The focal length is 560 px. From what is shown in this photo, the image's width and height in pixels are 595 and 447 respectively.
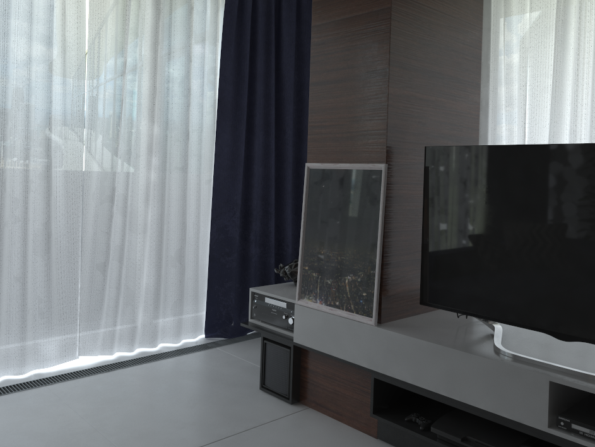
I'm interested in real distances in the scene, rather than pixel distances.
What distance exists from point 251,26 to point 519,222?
258cm

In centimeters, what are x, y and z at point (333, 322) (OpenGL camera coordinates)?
(17, -46, -263)

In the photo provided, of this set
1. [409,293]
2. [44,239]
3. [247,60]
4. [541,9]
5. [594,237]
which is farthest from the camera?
[247,60]

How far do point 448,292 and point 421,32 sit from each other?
1.19 metres

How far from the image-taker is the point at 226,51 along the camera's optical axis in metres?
3.78

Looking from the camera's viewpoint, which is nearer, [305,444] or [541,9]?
[305,444]

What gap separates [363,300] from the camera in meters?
2.51

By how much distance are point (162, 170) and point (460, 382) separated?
2.23m

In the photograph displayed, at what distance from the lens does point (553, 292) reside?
82.4 inches

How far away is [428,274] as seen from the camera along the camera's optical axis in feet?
8.14

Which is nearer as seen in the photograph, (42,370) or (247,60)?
(42,370)

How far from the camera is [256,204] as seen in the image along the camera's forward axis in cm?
408

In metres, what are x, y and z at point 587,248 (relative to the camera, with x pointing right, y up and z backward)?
(1.02, -0.09, -2.00)

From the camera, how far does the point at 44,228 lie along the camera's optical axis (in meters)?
3.07

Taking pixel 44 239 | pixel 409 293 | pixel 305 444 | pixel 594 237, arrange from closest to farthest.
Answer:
pixel 594 237
pixel 305 444
pixel 409 293
pixel 44 239

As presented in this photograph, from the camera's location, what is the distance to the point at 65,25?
304cm

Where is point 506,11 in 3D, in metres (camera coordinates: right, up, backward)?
(1.35, 1.37, -3.52)

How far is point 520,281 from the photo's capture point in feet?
7.16

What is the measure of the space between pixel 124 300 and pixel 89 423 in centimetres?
103

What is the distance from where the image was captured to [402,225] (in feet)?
8.37

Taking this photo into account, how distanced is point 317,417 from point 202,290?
1466 millimetres

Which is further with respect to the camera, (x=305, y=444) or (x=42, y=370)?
(x=42, y=370)

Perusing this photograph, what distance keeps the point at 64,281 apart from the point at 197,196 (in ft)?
3.26
